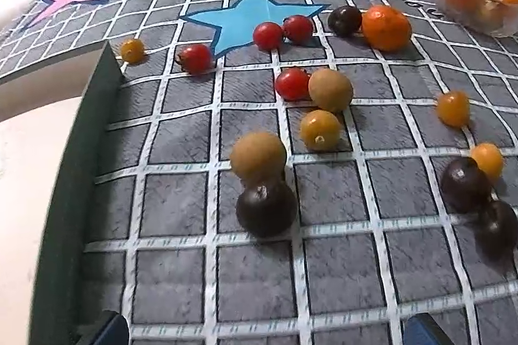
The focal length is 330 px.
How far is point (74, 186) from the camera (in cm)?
15.1
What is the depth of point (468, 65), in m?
0.214
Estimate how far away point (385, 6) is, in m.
0.199
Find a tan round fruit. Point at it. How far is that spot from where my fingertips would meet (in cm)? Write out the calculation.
Where the fingertips would meet: at (264, 305), depth ≈ 13.1 cm
Tan round fruit: at (259, 155), depth ≈ 14.9 cm
Ahead = object depth - fingertip depth = 14.9 - 13.1 = 1.8 cm
Right of the fingertips ≈ -0.2 cm
Down from the fingertips ≈ -6.3 cm
Straight-line distance = sqrt(ahead^2 + right^2 + down^2) = sqrt(1.8^2 + (-0.2)^2 + (-6.3)^2) = 6.6 cm
